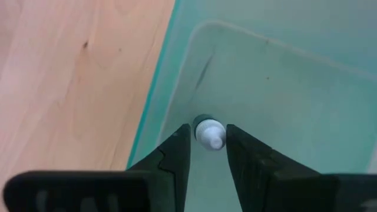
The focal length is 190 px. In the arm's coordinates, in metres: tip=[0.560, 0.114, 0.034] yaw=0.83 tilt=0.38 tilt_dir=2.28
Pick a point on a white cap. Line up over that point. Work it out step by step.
White cap: pixel (209, 135)
Going straight down, the gripper lands at: (206, 139)
Error right in the image ~ 0.002 m
Error up in the image ~ 0.002 m
Image right, in the arm's axes = (cos(yaw), sin(yaw)) = (cos(0.83), sin(0.83)) = (0.675, 0.738)
Image up, in the arm's axes = (-sin(yaw), cos(yaw)) = (-0.738, 0.675)
Move = error right * image right + error up * image up = 0.002 * (0.675, 0.738) + 0.002 * (-0.738, 0.675) = (0.000, 0.003) m
New position = tip + move = (0.560, 0.114) + (0.000, 0.003) = (0.560, 0.117) m
Length of the move = sqrt(0.000**2 + 0.003**2) = 0.003 m
Lined up before the move (within 0.02 m)? 0.003 < 0.02, so yes
